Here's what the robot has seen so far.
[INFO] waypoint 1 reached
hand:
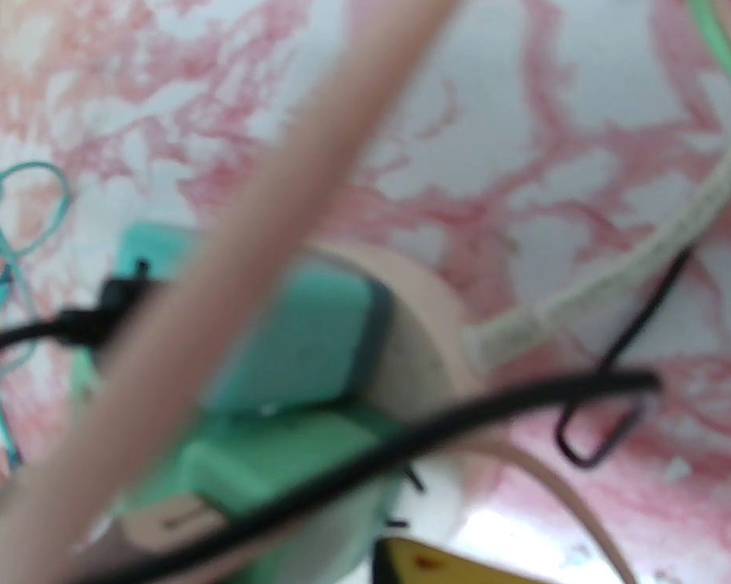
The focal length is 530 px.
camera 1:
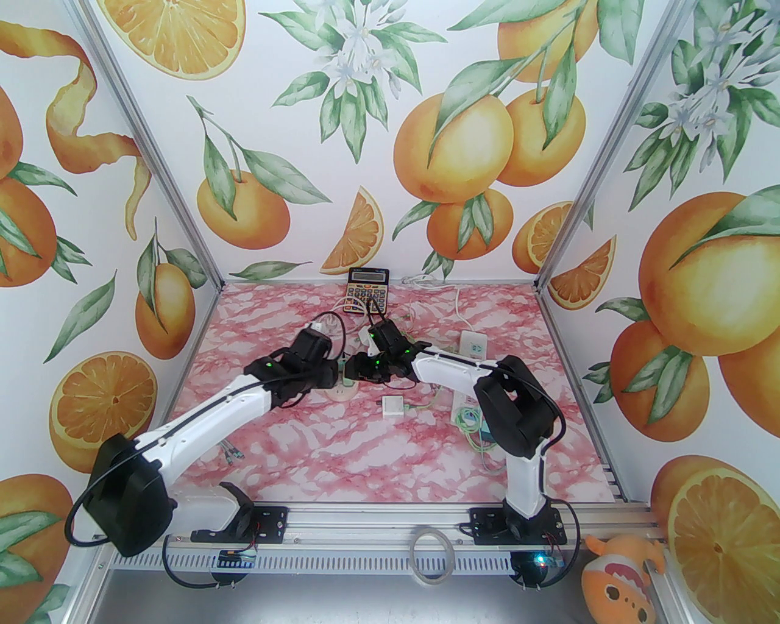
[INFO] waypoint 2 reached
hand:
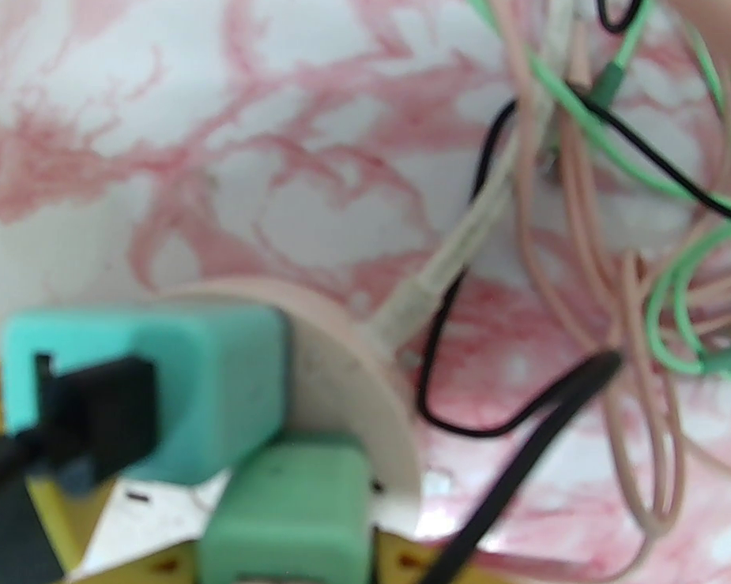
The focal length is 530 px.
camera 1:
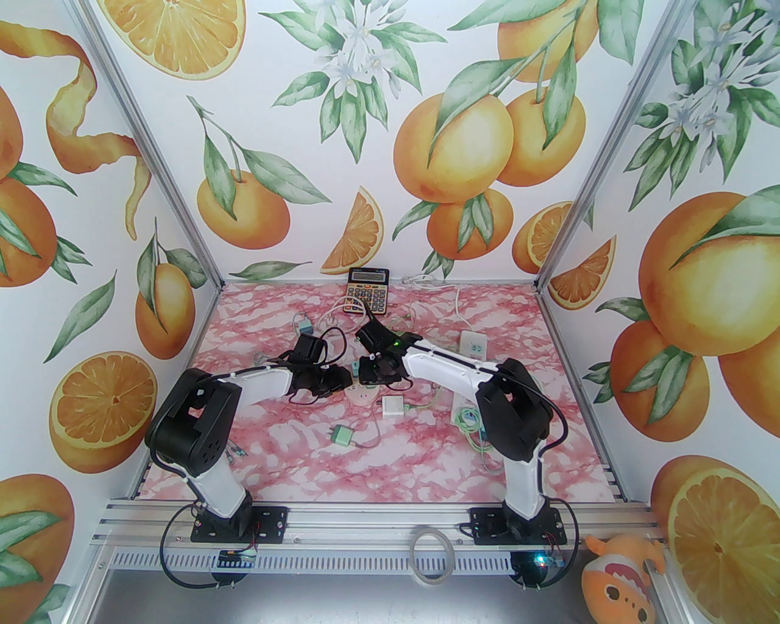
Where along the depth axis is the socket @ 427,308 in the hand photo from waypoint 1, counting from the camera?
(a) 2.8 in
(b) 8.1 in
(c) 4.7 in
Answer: (c) 4.7 in
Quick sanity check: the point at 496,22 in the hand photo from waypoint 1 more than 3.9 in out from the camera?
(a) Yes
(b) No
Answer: (a) Yes
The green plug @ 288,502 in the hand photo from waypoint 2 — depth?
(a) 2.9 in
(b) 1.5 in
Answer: (a) 2.9 in
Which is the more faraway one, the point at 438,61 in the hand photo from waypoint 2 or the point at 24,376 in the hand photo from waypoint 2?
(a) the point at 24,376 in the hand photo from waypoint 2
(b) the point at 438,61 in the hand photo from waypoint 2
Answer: (b) the point at 438,61 in the hand photo from waypoint 2
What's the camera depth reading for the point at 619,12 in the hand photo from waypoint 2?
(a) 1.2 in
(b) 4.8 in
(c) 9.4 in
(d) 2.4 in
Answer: (b) 4.8 in
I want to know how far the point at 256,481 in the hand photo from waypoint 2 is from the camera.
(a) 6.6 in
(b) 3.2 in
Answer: (b) 3.2 in
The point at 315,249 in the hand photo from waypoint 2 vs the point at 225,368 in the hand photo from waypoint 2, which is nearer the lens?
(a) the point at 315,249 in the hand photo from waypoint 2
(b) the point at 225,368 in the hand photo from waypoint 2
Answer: (b) the point at 225,368 in the hand photo from waypoint 2
